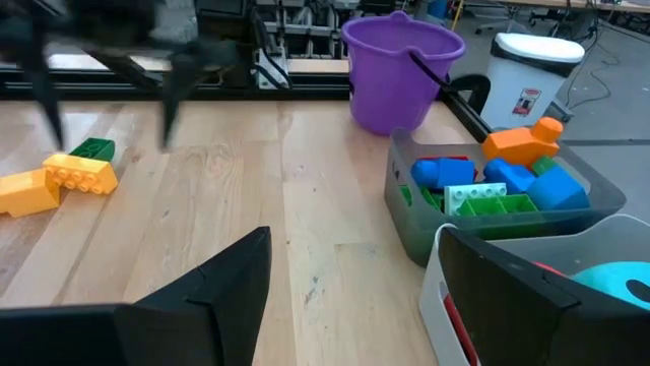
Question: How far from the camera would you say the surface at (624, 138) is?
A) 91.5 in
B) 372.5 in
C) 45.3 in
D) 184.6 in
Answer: A

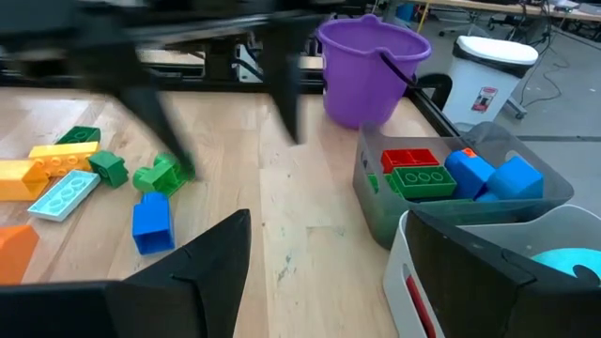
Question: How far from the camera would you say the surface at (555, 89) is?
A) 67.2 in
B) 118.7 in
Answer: B

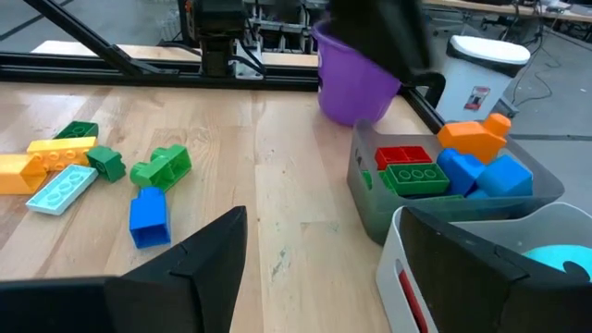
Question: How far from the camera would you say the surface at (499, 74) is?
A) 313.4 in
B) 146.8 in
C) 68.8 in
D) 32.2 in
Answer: C

